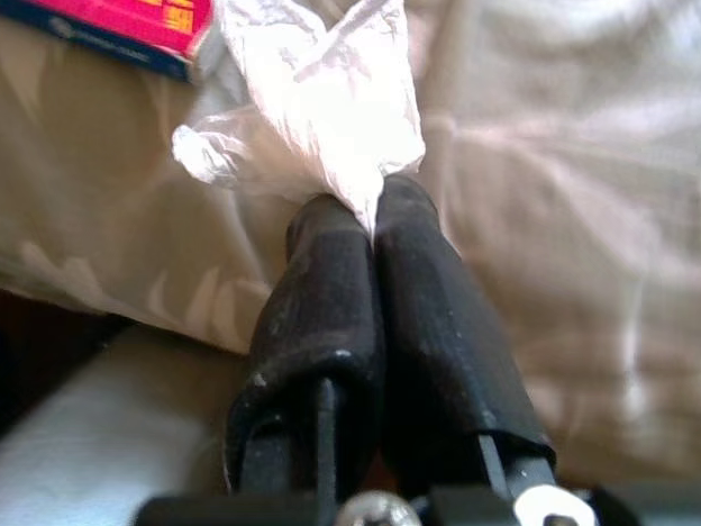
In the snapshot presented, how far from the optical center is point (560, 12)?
12.9cm

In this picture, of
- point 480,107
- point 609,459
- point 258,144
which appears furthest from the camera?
point 609,459

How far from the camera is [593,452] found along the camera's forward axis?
16.1 cm

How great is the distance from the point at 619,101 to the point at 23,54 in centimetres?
16.5

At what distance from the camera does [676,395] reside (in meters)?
0.144

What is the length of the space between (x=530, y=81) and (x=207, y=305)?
0.389 feet

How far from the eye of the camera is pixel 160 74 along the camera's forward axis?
0.110 m

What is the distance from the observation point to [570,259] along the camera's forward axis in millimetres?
131

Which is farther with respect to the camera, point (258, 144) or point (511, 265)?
point (511, 265)

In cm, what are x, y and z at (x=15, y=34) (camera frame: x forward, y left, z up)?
(11.3, 8.5, 5.8)

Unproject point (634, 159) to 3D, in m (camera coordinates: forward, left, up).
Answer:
(0.131, -0.084, 0.031)

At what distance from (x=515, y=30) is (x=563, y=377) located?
0.107 m

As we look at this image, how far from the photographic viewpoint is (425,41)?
11.5 centimetres

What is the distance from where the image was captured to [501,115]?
0.125 m

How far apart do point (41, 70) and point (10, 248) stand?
5.9 cm

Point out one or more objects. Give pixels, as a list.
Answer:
- crumpled white wrapper (320, 106)

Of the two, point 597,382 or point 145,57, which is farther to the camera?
point 597,382

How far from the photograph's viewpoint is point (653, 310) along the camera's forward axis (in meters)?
0.135
